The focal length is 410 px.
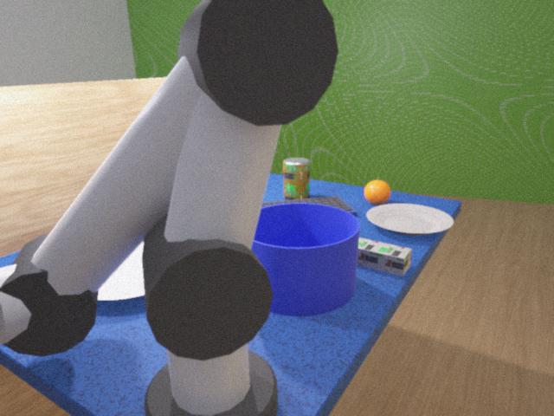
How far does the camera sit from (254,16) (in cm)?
29.2

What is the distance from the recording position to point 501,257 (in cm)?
230.5

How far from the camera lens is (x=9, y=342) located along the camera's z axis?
0.462 m

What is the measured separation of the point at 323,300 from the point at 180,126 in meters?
0.376

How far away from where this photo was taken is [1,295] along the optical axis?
1.449 ft

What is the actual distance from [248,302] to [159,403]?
16.5cm

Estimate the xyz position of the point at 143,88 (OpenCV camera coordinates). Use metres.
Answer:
(-0.347, -0.309, 1.073)

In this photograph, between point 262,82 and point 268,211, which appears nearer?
point 262,82

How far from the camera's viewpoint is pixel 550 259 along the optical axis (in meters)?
2.272

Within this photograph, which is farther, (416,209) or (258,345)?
(416,209)

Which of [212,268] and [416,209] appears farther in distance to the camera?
[416,209]

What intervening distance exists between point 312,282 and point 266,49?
386 millimetres

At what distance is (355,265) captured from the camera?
662 millimetres

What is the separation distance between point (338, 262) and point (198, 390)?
0.286m

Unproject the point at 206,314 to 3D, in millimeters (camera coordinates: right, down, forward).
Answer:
(-60, 91, 354)

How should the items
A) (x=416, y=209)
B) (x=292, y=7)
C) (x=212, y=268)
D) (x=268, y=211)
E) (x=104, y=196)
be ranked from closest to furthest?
(x=292, y=7) < (x=212, y=268) < (x=104, y=196) < (x=268, y=211) < (x=416, y=209)

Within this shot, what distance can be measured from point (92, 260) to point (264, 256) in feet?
0.813

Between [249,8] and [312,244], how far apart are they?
0.552 metres

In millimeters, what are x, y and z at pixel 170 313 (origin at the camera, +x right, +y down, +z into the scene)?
(-88, 87, 343)

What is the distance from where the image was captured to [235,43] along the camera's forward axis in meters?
0.294

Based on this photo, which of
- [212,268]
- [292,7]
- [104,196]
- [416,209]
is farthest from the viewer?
[416,209]

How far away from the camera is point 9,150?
827 millimetres

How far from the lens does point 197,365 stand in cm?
39.2
